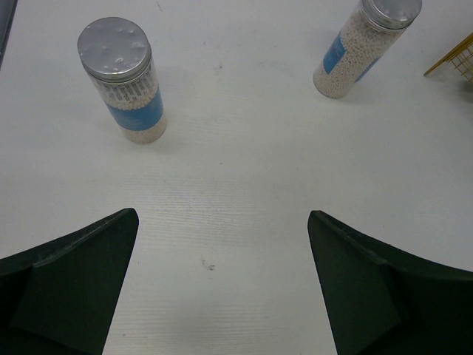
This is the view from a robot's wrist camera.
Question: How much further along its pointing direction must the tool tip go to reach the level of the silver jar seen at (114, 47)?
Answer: Approx. 150 mm

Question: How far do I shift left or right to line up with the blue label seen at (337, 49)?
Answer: Right 130 mm

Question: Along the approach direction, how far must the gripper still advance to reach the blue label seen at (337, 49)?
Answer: Approx. 265 mm

